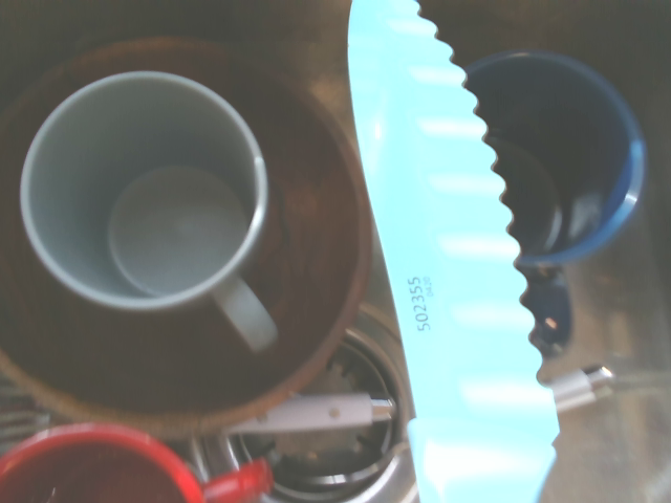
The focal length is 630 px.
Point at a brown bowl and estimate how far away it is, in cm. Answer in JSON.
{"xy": [314, 252], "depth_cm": 32.6}
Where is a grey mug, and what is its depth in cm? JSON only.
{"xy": [146, 195], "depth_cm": 32.7}
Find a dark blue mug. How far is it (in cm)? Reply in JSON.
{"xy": [556, 158], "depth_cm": 33.0}
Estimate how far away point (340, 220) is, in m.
0.309
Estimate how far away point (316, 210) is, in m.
0.324
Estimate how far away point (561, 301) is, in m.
0.332
